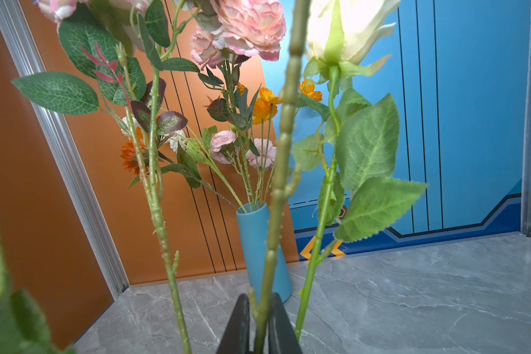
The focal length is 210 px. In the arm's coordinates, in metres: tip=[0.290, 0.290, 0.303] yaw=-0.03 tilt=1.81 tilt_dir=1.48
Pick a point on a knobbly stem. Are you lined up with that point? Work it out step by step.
Knobbly stem: at (284, 130)
Spot straight below the gripper: below the image
Offset right in the image ≈ 0.027 m
Offset up in the image ≈ -0.010 m (as if seen from straight overhead; perspective puts the point's pixel above the landing spot)
Image right, in the arm's axes = (cos(yaw), sin(yaw)) = (cos(-0.03), sin(-0.03)) = (1.000, -0.030)
Image up, in the arm's axes = (-sin(yaw), cos(yaw)) = (0.030, 1.000)
Move = offset right × image right + offset up × image up = 0.027 × (1.000, -0.030) + (-0.010) × (0.030, 1.000) = (0.027, -0.011) m
New position = tip + move = (0.290, 0.290) + (0.027, -0.011) = (0.317, 0.279) m
Length of the move = √(0.027² + (-0.011)²) = 0.029 m
Lined up (within 0.02 m)? 0.029 ≥ 0.02, so no
